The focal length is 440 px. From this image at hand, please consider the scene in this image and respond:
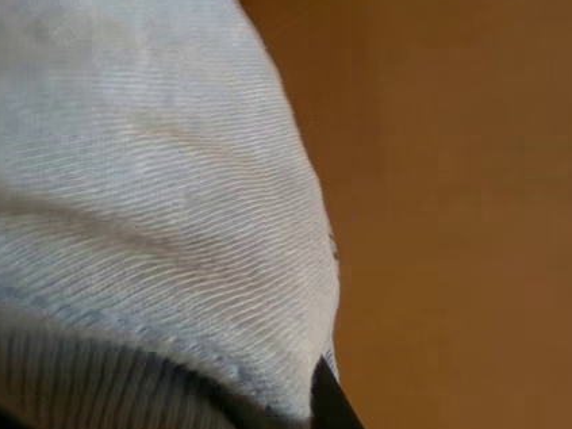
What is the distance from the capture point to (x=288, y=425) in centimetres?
6.5

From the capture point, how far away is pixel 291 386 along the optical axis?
0.069 meters

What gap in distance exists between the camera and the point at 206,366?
6.3 cm

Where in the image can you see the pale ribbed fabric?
(76, 192)

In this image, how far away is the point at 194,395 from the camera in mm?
63

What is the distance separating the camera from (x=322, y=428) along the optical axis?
0.199ft
